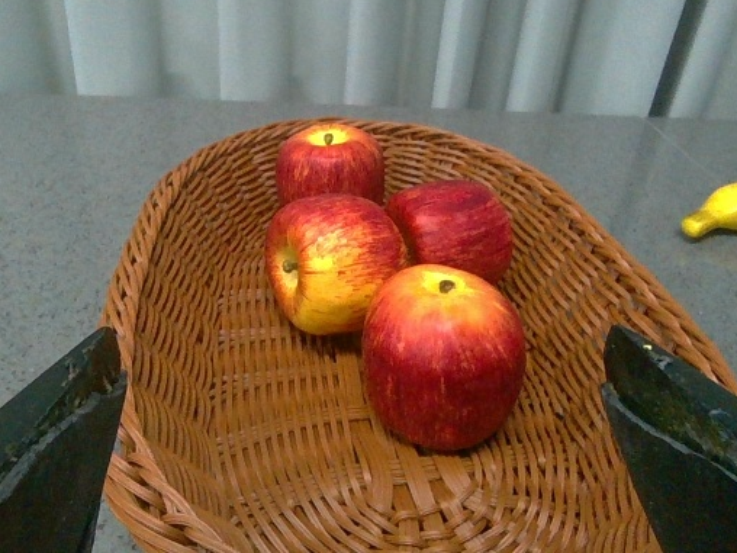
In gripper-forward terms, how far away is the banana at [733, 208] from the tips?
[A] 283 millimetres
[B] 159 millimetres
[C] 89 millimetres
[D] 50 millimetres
A

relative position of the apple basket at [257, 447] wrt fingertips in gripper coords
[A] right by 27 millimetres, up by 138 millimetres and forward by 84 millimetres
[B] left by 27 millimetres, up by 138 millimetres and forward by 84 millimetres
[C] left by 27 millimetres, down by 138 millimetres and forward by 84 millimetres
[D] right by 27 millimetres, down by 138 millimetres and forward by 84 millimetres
C

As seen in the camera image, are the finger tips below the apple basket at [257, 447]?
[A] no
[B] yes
A

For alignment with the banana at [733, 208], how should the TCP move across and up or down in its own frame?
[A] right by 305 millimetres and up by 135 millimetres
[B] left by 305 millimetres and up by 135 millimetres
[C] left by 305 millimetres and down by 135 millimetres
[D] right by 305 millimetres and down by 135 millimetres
D

